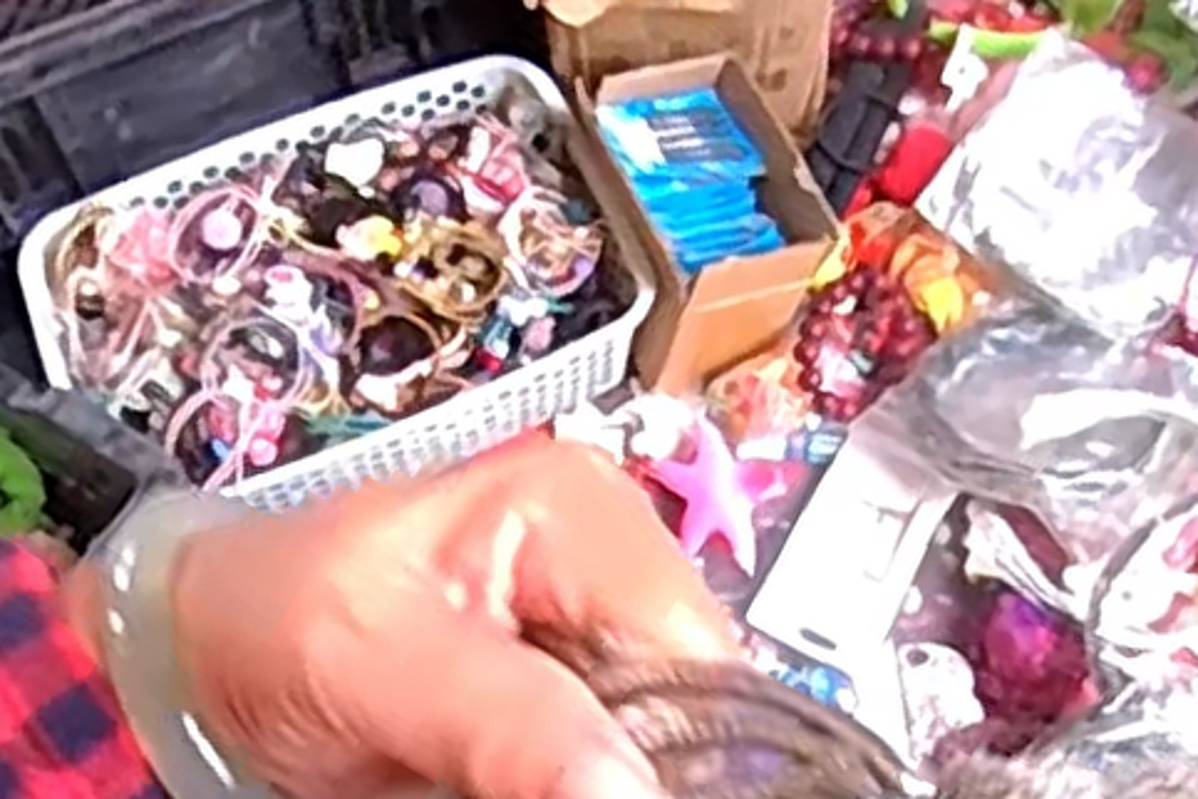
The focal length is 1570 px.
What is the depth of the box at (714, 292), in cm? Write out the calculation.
Opposite edges: (662, 64), (745, 363)
Real size ≈ 16.9 cm
Size in the image = √((745 − 662)² + (363 − 64)²) = 310 px
Distance from the camera = focal length × real size ÷ size in the image = 1570 × 16.9 ÷ 310 = 85.6 cm
